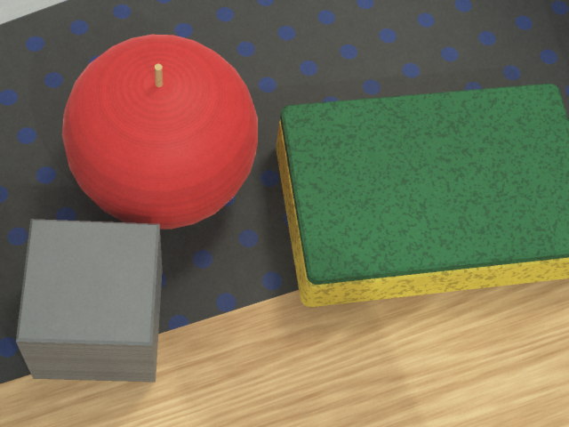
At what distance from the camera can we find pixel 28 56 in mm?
421

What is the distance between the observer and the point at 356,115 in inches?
15.23

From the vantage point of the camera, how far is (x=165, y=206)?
353 mm

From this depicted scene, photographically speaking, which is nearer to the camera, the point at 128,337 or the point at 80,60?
the point at 128,337

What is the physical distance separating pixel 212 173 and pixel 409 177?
0.075 meters

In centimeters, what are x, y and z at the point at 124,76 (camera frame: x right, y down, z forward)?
(-5.3, -4.6, 34.7)

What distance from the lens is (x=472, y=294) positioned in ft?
1.284

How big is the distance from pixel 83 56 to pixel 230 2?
0.220 feet

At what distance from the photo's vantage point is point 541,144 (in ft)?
1.273

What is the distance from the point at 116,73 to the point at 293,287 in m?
0.103

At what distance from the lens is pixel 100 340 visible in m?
0.327

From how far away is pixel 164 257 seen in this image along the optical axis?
388mm

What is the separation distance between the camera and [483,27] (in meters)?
0.446

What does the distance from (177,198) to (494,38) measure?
0.172 m

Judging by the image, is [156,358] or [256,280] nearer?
[156,358]

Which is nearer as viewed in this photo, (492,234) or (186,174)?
(186,174)

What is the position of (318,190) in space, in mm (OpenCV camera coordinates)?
(12, -8, 372)
